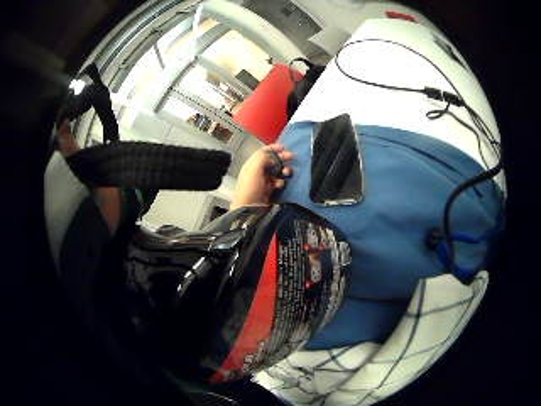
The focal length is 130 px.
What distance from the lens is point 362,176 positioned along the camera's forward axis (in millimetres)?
115

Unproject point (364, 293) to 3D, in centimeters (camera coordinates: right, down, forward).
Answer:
(8.0, 8.7, 7.8)

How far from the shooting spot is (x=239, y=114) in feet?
1.90

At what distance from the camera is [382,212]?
0.301 ft

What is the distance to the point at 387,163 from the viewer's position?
0.327ft

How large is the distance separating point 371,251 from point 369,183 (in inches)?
2.58

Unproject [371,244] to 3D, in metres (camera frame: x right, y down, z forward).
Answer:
(0.086, 0.044, 0.091)

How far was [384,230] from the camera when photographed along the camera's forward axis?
87 millimetres

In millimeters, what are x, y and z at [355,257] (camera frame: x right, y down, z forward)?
(74, 57, 97)

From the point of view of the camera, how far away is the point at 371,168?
113mm

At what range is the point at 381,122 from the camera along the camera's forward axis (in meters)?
0.11

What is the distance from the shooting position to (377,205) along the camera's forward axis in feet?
0.32

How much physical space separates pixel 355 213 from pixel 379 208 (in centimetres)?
2.4

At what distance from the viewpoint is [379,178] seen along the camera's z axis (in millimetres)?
103
